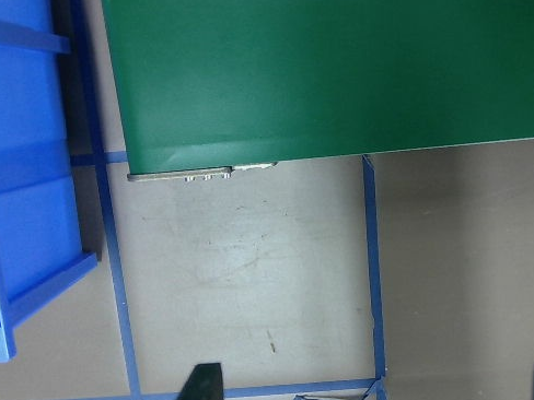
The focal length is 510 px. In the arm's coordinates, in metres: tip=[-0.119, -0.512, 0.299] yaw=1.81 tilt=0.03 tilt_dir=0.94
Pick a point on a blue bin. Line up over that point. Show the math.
Blue bin: pixel (37, 260)
Going straight down, the gripper lands at: (353, 208)
Gap right in the picture ≈ -0.247 m
Gap up in the picture ≈ -0.021 m
Picture right, in the arm's axes = (cos(yaw), sin(yaw)) = (cos(1.81), sin(1.81)) = (-0.237, 0.972)
Picture up, in the arm's axes = (-sin(yaw), cos(yaw)) = (-0.972, -0.237)
Move = gap right × picture right + gap up × picture up = -0.247 × (-0.237, 0.972) + (-0.021) × (-0.972, -0.237) = (0.079, -0.235) m
Target = tip + move = (-0.119, -0.512) + (0.079, -0.235) = (-0.040, -0.747) m
Length of the move = √(0.079² + (-0.235)²) = 0.248 m
Lined up before the move (within 0.02 m)? 0.248 ≥ 0.02, so no
